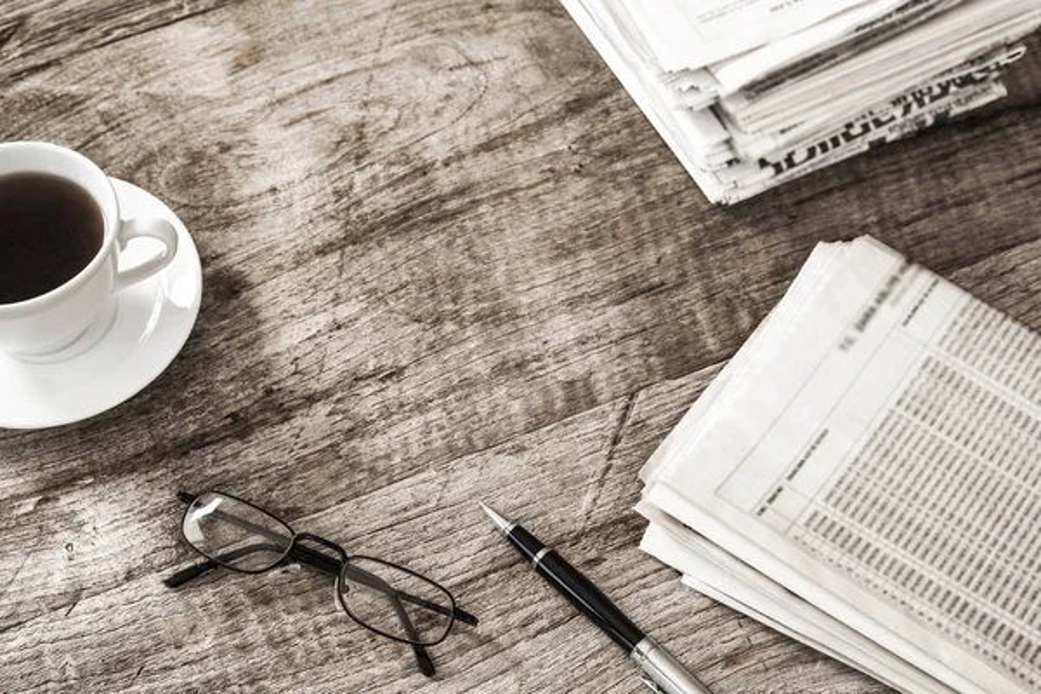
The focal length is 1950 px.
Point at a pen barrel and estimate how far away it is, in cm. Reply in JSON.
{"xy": [589, 599], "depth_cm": 81.0}
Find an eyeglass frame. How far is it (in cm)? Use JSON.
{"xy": [320, 566], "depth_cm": 81.3}
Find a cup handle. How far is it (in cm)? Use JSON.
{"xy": [151, 262], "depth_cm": 81.8}
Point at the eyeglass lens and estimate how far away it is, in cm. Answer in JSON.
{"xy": [396, 601], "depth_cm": 81.0}
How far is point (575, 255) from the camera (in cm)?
88.5
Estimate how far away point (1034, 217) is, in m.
0.90
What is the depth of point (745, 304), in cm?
87.8
